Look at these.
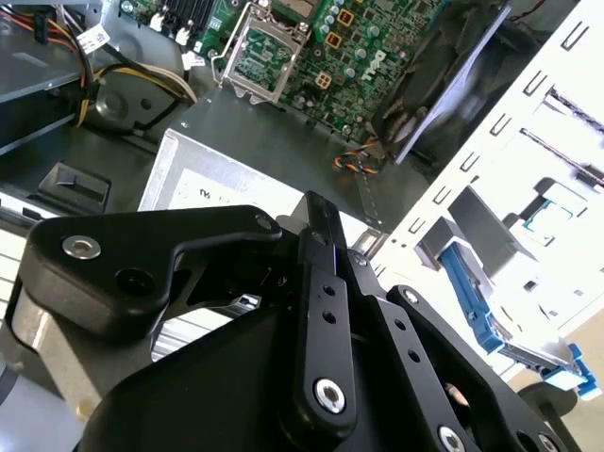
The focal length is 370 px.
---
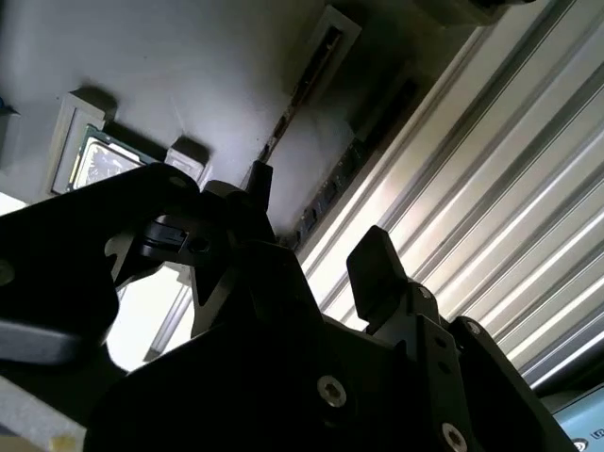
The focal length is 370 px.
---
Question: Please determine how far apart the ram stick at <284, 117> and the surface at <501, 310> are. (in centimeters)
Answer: 18.9 cm

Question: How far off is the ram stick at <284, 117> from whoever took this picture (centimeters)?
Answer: 16.8 cm

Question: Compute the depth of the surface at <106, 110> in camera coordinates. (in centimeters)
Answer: 16.5 cm

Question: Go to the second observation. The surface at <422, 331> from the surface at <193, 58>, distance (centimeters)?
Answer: 14.2 cm

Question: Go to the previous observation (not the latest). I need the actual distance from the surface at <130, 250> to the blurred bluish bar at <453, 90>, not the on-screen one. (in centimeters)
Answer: 17.4 cm

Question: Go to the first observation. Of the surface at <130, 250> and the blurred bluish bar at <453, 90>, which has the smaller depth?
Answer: the surface at <130, 250>

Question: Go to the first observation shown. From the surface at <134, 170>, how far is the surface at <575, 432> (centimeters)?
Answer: 267.0 cm

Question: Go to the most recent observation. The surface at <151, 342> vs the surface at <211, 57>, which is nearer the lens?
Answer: the surface at <211, 57>

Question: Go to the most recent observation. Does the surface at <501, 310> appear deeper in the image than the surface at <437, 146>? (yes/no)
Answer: yes

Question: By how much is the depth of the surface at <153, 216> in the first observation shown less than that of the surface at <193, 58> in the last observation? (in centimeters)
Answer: 7.0 cm

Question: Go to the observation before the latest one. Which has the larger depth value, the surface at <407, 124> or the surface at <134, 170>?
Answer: the surface at <134, 170>

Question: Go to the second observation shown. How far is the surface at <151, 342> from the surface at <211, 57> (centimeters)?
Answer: 19.0 cm

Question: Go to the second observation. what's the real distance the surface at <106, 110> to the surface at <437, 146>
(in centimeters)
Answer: 15.7 cm

